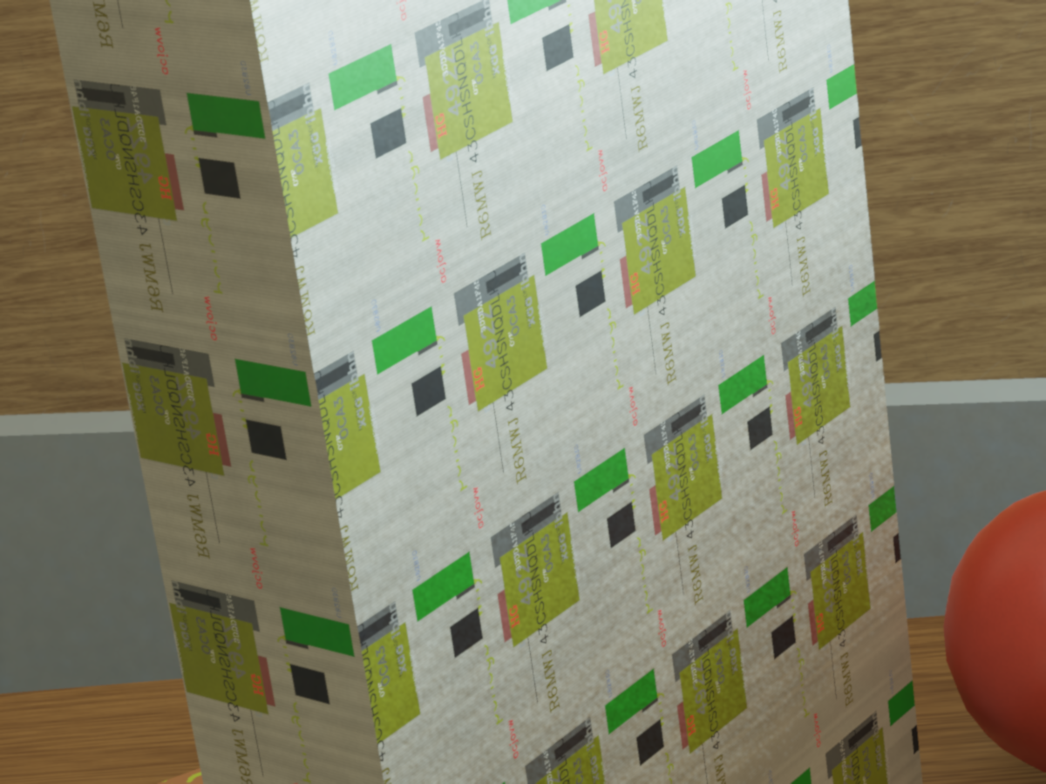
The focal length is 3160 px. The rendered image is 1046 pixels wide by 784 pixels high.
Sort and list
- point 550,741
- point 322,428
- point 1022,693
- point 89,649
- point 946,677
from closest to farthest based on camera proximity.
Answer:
point 322,428 → point 550,741 → point 1022,693 → point 946,677 → point 89,649

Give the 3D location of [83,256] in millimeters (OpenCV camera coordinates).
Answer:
(-446, -137, 3201)

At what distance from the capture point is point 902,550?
3.787 feet

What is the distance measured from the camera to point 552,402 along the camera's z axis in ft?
2.170

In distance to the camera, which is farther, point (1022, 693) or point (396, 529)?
point (1022, 693)

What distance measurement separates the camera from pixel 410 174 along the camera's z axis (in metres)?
0.615

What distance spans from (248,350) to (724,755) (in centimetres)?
18.4

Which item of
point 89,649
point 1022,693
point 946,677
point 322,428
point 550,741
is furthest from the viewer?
point 89,649

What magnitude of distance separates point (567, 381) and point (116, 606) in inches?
23.77

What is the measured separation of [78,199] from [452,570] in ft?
8.470

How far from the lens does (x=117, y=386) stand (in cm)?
325.6

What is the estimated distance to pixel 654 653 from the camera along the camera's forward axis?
2.311 ft

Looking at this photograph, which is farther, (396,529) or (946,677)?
(946,677)

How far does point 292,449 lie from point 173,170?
0.059 meters

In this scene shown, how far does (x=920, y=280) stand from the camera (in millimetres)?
3156

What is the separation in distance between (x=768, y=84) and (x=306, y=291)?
0.511 ft

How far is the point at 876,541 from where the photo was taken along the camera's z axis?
0.773 metres

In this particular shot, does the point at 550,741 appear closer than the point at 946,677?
Yes

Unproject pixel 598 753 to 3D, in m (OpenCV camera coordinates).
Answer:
(0.017, 0.079, 0.693)

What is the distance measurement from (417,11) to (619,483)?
0.127 m

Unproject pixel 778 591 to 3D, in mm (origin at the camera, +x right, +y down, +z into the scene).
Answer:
(60, 47, 742)

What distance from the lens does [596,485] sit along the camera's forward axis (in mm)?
678

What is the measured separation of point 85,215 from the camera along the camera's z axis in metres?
3.184
